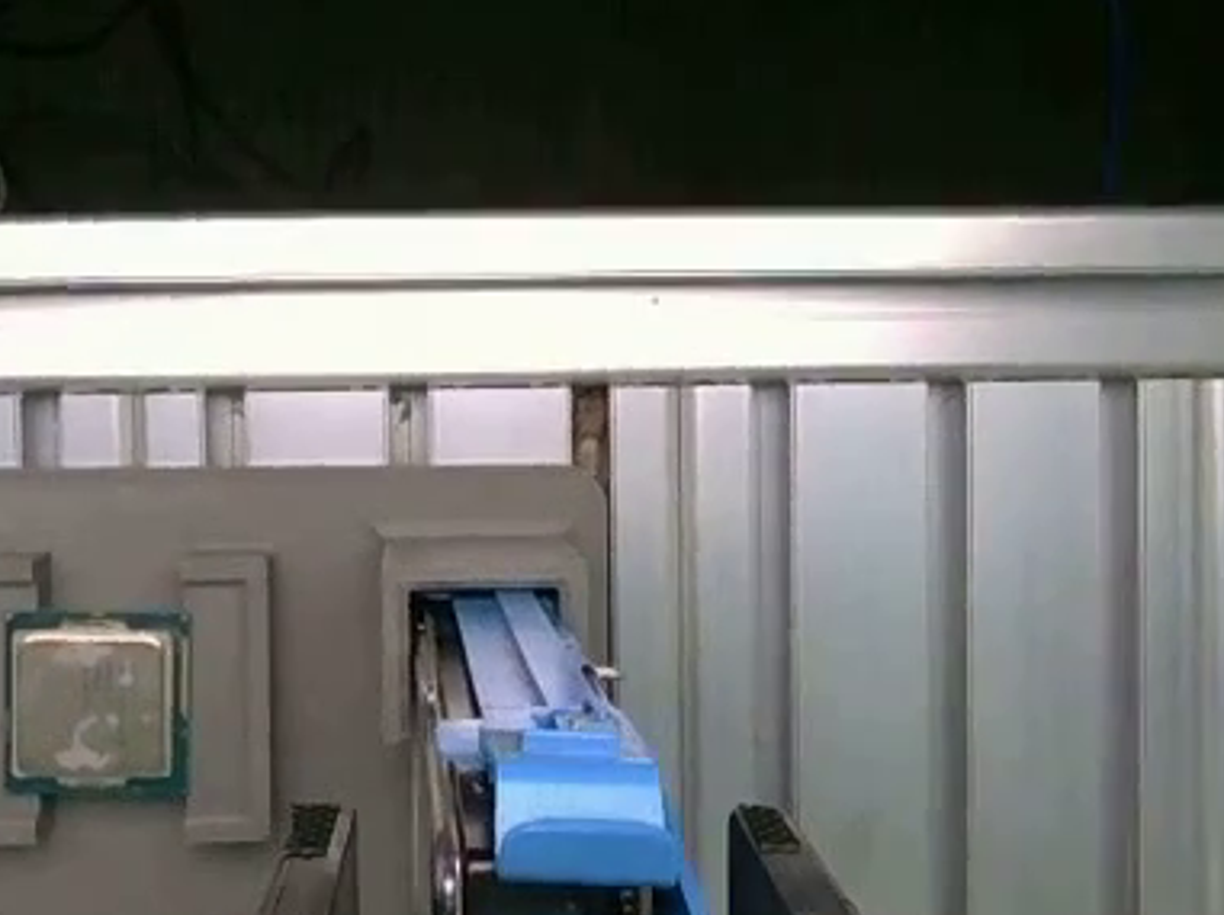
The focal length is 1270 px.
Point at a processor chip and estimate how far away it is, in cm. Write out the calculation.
Pixel: (94, 704)
Edges: (4, 704), (184, 704)
Apparent span = 184 − 4 = 180 px
Actual span ≈ 3.6 cm
Distance from the camera = focal length × actual span / apparent span = 1270 × 3.6 / 180 = 25.4 cm
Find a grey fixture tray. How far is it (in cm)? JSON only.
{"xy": [316, 537], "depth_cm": 26.9}
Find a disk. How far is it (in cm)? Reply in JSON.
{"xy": [531, 685], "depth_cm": 17.8}
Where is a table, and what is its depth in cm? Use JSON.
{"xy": [1055, 601], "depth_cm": 28.5}
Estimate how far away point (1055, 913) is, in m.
0.285
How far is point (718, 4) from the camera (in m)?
1.124
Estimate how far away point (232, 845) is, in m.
0.267
